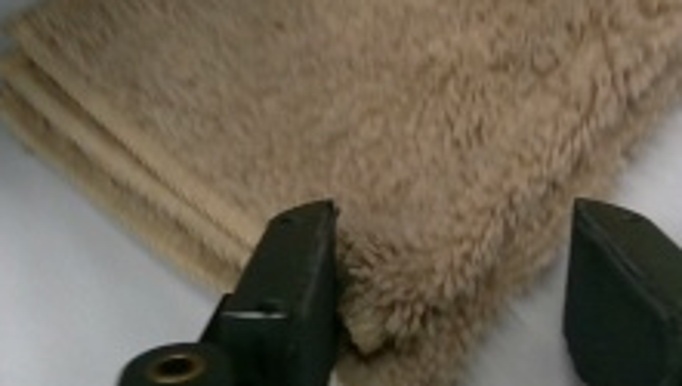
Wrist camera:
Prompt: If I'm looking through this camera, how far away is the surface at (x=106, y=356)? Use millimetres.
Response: 135

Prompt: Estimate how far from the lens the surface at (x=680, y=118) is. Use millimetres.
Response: 116

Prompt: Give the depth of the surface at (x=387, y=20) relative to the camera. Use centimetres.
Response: 14.0

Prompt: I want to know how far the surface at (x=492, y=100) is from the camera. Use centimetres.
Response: 11.4

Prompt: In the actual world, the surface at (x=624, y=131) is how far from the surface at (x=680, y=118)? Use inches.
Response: 0.8

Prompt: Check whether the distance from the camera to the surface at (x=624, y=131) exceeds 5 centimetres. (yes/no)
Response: Yes

